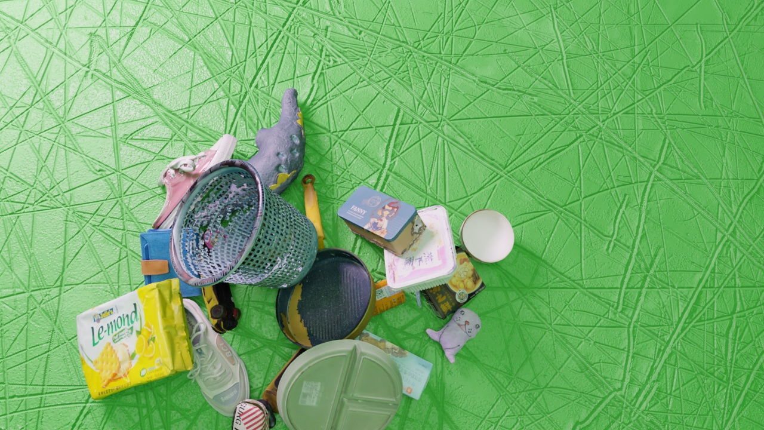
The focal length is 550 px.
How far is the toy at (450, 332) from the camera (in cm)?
110.0
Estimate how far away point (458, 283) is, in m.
1.08
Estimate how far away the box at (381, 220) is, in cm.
108.2
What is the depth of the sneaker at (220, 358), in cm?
99.3
